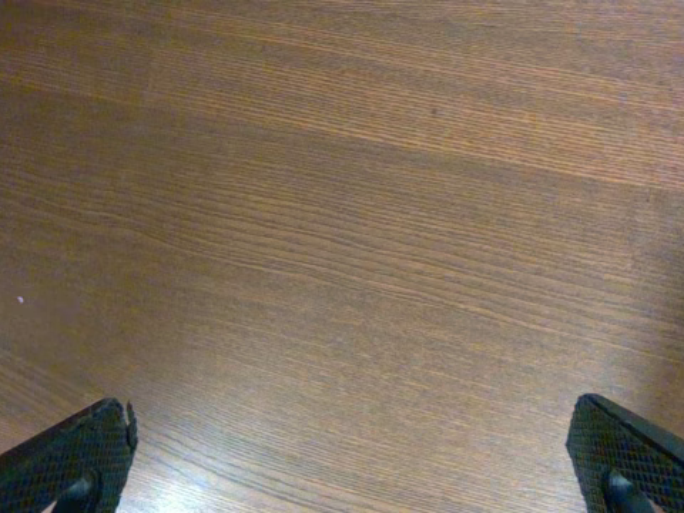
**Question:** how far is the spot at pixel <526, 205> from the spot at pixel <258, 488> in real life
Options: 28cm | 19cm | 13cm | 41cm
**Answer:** 28cm

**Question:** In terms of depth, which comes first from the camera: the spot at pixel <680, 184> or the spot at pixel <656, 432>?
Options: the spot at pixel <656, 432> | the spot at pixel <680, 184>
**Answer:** the spot at pixel <656, 432>

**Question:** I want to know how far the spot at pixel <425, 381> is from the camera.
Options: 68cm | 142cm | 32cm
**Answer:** 32cm

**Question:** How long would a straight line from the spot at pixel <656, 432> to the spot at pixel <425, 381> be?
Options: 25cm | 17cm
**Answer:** 25cm

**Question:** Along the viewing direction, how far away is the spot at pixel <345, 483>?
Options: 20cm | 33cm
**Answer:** 33cm

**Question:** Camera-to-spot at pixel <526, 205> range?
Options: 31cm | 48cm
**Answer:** 31cm

